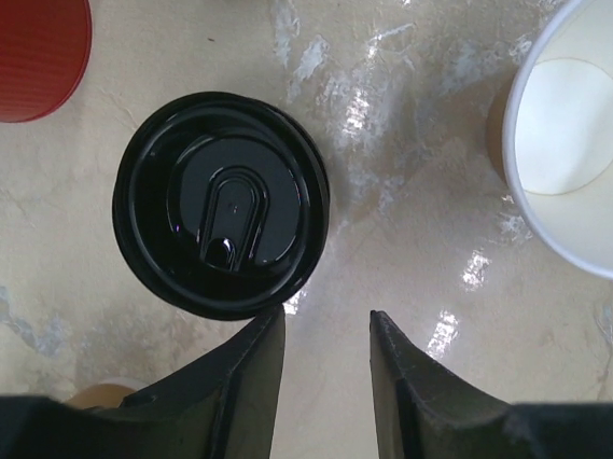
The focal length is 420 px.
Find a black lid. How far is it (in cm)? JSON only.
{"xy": [221, 194], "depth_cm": 18.1}
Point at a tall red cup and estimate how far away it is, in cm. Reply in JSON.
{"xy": [44, 22], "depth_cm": 18.3}
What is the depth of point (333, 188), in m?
0.22
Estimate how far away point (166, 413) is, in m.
0.06
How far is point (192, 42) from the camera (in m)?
0.20
